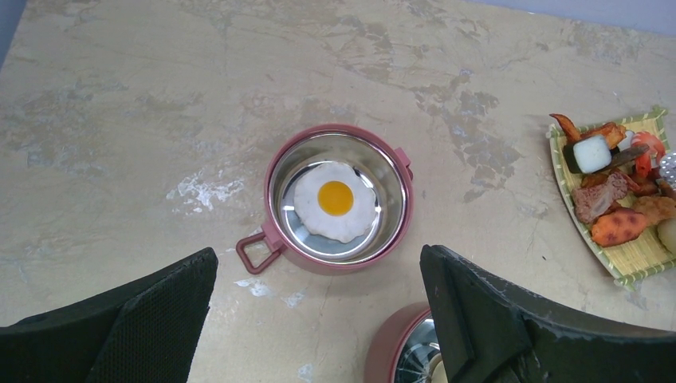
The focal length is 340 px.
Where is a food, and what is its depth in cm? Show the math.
Pixel: (618, 227)
Edge pixels: (612, 212), (624, 243)
Span in the image = √((624 - 612)² + (243 - 212)²) = 33 px
Physical span ≈ 3.8 cm
Depth = focal length · physical span / span in the image = 340 · 3.8 / 33 = 39.2 cm
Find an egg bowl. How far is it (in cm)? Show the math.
Pixel: (334, 143)
Edge pixels: (264, 198), (412, 200)
Span in the image = √((412 - 264)² + (200 - 198)²) = 148 px
Physical span ≈ 14.2 cm
Depth = focal length · physical span / span in the image = 340 · 14.2 / 148 = 32.6 cm
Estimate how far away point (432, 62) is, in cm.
48.5
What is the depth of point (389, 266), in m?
0.378
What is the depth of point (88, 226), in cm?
33.3
